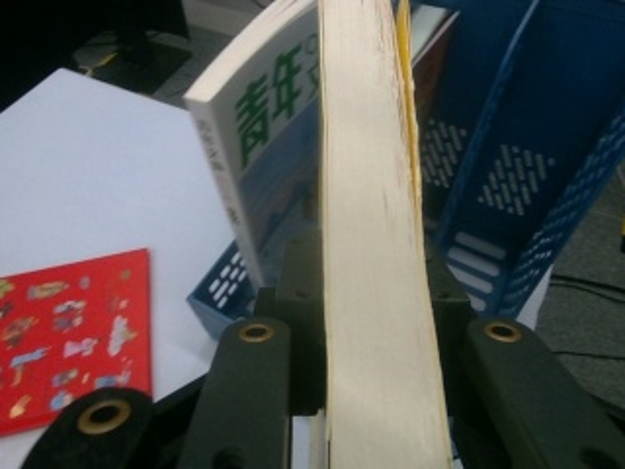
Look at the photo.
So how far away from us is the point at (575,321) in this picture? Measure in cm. 111.6 cm
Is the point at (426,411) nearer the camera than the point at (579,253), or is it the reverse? The point at (426,411)
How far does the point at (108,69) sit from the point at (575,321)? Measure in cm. 184.1 cm
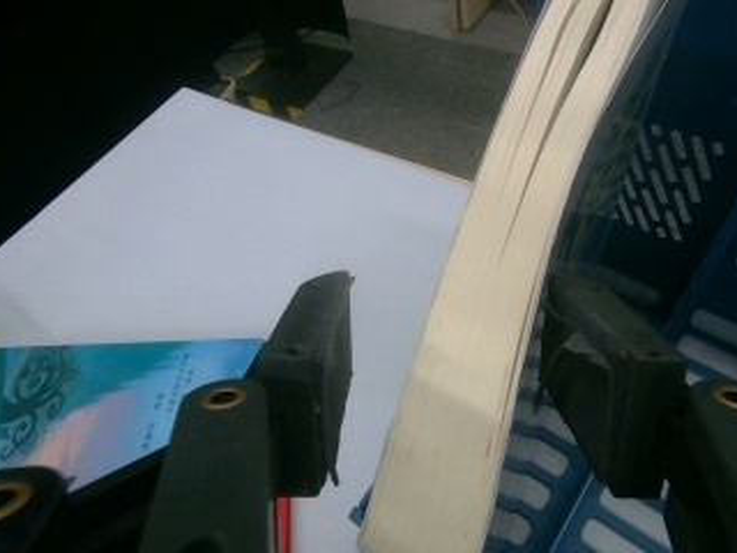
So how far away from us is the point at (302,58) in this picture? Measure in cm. 162.4 cm
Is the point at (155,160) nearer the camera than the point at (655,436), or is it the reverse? The point at (655,436)
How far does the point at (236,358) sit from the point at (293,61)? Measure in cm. 145.3 cm
